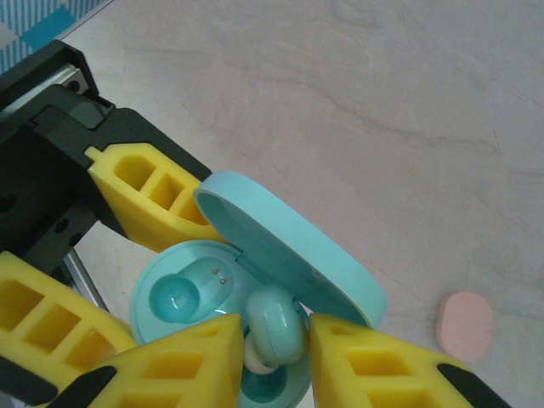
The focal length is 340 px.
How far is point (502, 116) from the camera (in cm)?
35.9
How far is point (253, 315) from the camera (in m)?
0.087
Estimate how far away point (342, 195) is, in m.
0.364
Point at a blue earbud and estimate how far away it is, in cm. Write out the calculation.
Position in the image: (276, 340)
Edges: (276, 286), (276, 368)
Size in the image = 368 - 286 = 82 px
True size ≈ 2.1 cm
Depth = focal length × true size / size in the image = 340 × 2.1 / 82 = 8.7 cm
